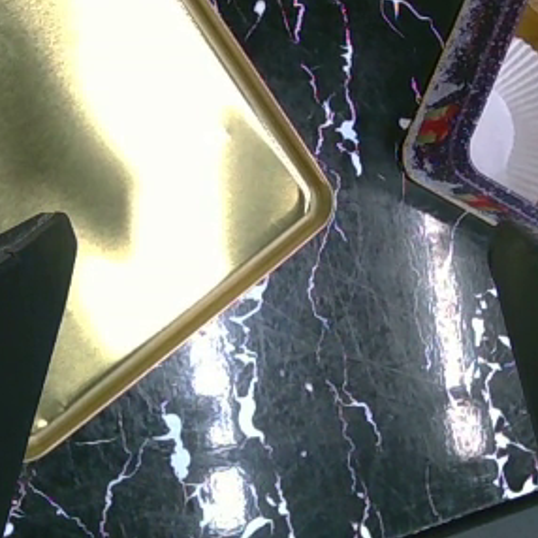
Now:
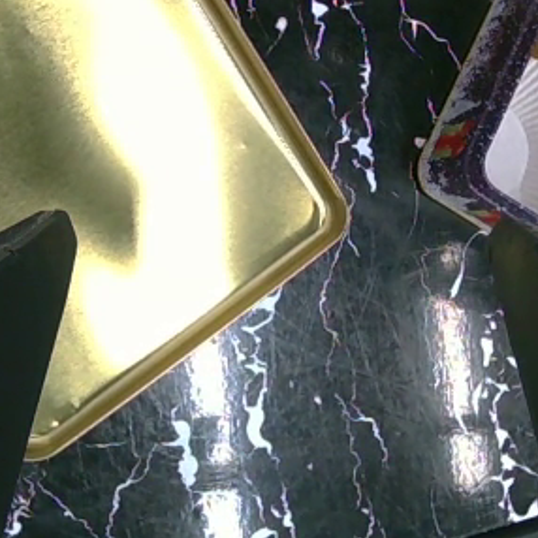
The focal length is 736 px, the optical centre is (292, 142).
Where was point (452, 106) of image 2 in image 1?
[435, 89]
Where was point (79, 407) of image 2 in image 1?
[68, 405]
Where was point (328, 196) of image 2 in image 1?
[313, 182]
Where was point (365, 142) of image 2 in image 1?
[349, 125]
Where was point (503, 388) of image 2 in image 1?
[495, 367]
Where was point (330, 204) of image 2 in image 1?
[315, 189]
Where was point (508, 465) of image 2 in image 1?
[502, 443]
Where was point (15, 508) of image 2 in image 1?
[10, 509]
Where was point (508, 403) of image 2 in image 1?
[501, 382]
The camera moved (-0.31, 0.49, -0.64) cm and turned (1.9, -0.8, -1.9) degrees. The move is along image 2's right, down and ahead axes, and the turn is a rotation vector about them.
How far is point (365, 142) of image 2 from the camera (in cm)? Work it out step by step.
In image 1: (349, 125)
Lens distortion: small
Without the rotation = (349, 125) rotated by (-1.9, 0.8, 1.9) degrees = (359, 151)
Shift in y = 151 − 142 = 9 px, too small to triangulate
Depth ≈ 35.7 cm
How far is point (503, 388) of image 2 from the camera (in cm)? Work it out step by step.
In image 1: (495, 367)
Lens distortion: small
Without the rotation = (495, 367) rotated by (-1.9, 0.8, 1.9) degrees = (500, 402)
Shift in y = 402 − 388 = 14 px
Pixels from centre = 402 − 142 = 260 px
Depth = (focal length × move down − pixels from centre × move ahead) ÷ shift = (736 × 0.49 − 260 × (-0.64)) ÷ 14 = (360.64 − (-166.4)) ÷ 14 = 527.04 ÷ 14 = 37.6 cm
